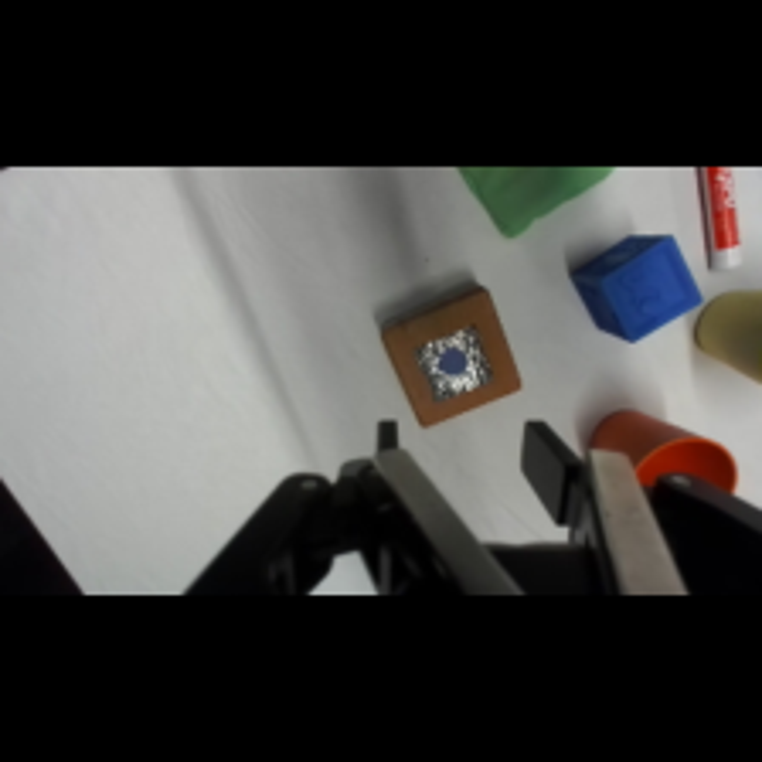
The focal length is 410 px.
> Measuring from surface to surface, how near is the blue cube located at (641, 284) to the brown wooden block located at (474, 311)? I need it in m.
0.070 meters
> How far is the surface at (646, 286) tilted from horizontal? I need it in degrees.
2°
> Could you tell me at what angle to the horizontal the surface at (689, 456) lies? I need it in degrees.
77°
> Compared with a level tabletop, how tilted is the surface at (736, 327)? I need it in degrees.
83°
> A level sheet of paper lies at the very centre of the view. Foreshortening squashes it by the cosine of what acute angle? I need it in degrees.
16°
